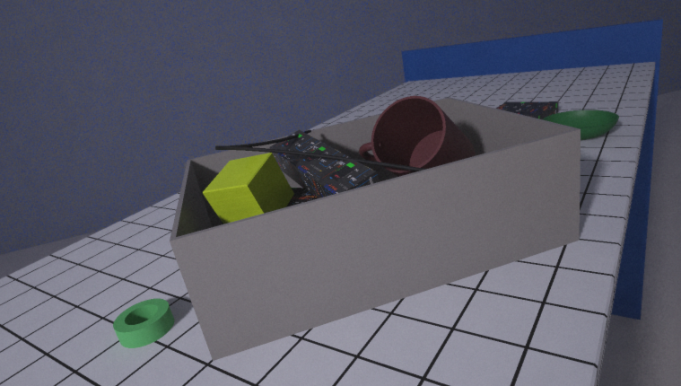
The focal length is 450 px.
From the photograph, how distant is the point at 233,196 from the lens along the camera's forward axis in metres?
0.428

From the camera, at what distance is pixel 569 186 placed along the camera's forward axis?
439 millimetres

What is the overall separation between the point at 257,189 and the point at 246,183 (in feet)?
0.046

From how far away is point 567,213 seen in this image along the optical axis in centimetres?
44.9

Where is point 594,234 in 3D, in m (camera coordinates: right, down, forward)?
(0.267, 0.044, 0.469)

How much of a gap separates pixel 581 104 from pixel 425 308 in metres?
0.731

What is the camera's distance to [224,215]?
0.450 meters

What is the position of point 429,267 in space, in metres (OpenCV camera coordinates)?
(0.084, 0.070, 0.425)

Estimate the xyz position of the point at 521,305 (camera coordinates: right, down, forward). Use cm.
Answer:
(15.7, 9.8, 38.8)

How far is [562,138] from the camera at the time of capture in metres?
0.419

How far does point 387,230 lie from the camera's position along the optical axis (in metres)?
0.401

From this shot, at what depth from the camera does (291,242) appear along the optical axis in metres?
0.380

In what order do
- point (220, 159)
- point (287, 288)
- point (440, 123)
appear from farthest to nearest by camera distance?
point (220, 159) > point (440, 123) > point (287, 288)

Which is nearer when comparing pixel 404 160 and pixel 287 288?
pixel 287 288

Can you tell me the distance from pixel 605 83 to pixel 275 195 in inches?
37.57

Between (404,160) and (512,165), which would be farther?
(404,160)

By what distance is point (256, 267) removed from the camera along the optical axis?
1.243 feet

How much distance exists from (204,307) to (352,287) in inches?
5.09

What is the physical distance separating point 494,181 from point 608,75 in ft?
3.060

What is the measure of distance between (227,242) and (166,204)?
0.506 meters

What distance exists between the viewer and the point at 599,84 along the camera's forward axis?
1.055m

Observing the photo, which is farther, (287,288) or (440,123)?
(440,123)

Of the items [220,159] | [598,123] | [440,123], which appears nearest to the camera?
[440,123]
